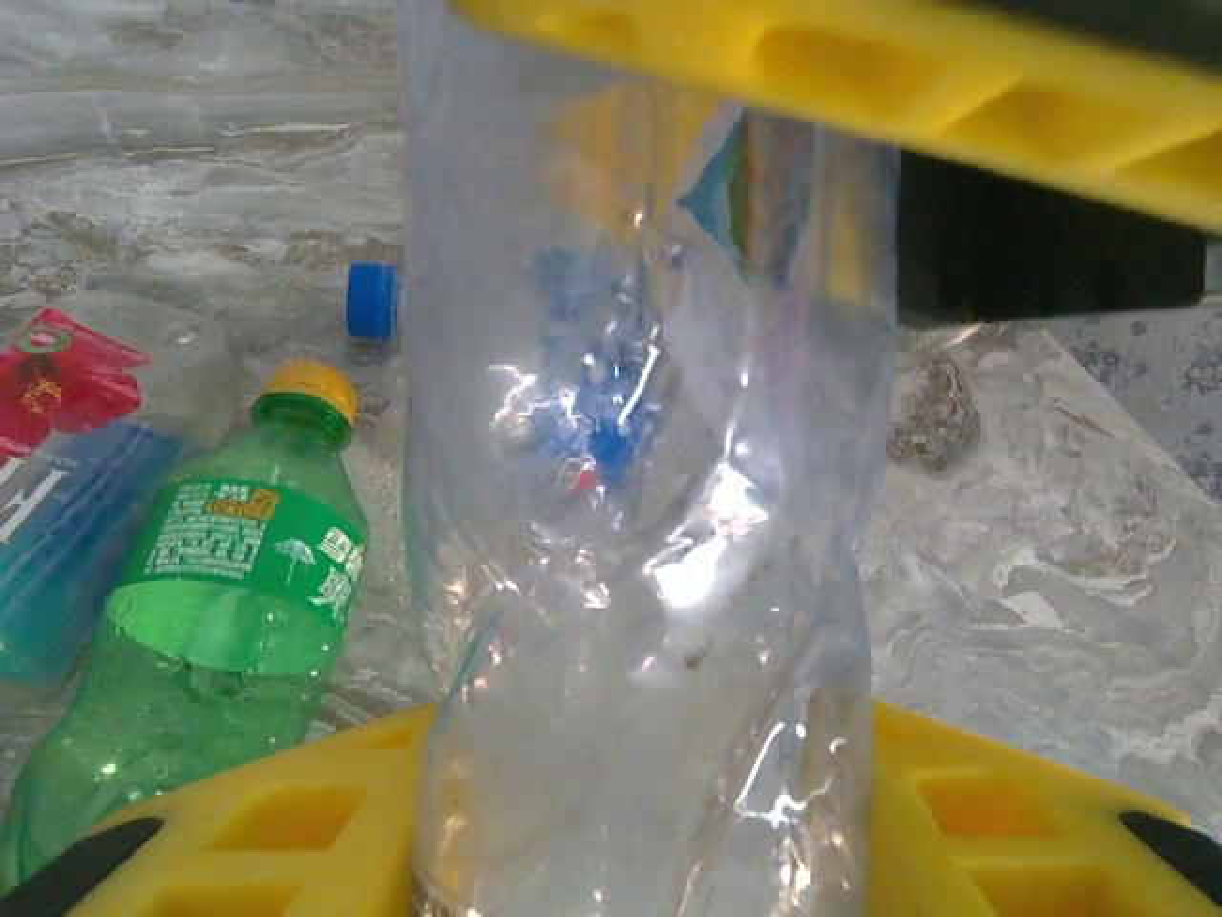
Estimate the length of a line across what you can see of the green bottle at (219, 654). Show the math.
True span ≈ 5.8 cm
Endpoints: (108, 599), (317, 702)
Span in pixels = √((317 - 108)² + (702 - 599)²) = 233 px
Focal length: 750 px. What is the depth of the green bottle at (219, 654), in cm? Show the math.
Distance = focal length · true span / span in pixels = 750 · 5.8 / 233 = 18.7 cm
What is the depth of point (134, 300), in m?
0.238
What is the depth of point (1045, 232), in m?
0.115
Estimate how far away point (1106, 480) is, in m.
0.461
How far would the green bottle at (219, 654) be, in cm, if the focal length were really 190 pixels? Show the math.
Distance = focal length · true span / span in pixels = 190 · 5.8 / 233 = 4.7 cm
